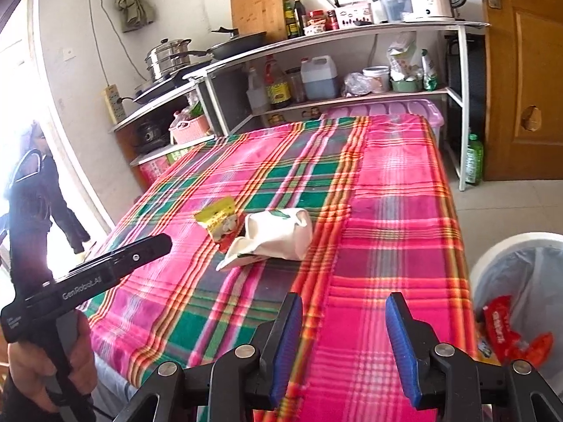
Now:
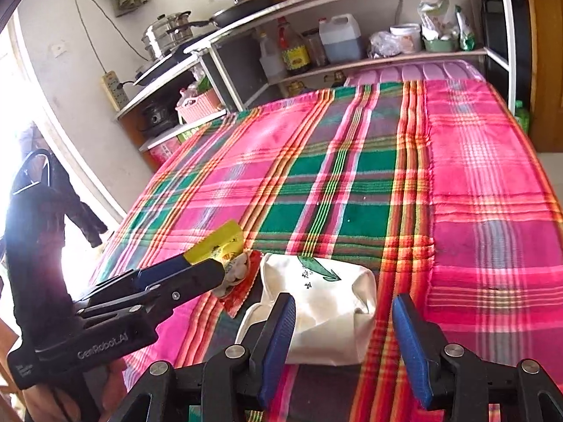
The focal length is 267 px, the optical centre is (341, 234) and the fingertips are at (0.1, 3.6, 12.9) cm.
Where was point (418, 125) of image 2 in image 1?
[358, 147]
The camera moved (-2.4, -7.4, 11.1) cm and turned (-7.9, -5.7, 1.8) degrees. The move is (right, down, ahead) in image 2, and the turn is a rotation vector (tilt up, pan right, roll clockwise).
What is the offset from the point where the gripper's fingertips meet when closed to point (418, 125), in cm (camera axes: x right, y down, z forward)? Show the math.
Match in image 1: (358, 147)
Lens distortion: too large to triangulate
Depth by eye ≈ 26.3 cm
Right of the camera ≈ 8.3 cm
Down from the camera ≈ -11.8 cm
Offset = (right, down, depth) - fingertips = (8.3, -11.8, 26.3) - (0.1, 3.6, 12.9) = (8.2, -15.4, 13.4) cm
Would closing now pinch that exact spot? no
